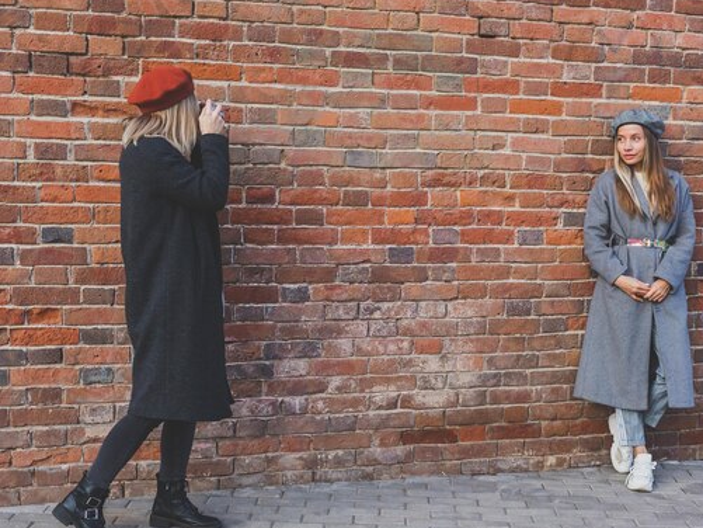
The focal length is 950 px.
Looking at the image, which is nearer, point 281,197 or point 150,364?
point 150,364

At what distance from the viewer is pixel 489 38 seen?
16.0ft

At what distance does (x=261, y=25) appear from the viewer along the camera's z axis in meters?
4.59

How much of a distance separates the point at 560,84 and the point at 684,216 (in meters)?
0.94

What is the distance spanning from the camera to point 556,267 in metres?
5.08

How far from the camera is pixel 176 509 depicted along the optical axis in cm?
413

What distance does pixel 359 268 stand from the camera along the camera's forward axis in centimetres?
481

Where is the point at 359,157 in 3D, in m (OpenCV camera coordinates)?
(0.04, -0.53, 4.77)

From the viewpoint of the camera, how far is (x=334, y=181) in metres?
4.74

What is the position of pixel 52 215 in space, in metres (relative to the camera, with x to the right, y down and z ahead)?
(-1.40, -0.23, 4.40)

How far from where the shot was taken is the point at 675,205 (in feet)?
16.1

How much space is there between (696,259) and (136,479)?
3218 millimetres

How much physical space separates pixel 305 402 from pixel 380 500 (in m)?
0.62

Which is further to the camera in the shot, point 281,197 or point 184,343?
point 281,197

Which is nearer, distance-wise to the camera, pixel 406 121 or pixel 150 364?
pixel 150 364

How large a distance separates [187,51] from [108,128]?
1.72 ft

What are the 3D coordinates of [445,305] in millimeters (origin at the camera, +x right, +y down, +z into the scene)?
(490, 216, 4940)

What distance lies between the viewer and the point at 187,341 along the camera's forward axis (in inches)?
154

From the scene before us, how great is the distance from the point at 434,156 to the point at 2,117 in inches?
82.8

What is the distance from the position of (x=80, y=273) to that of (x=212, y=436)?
1.04 metres

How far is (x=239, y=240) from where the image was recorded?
15.3ft
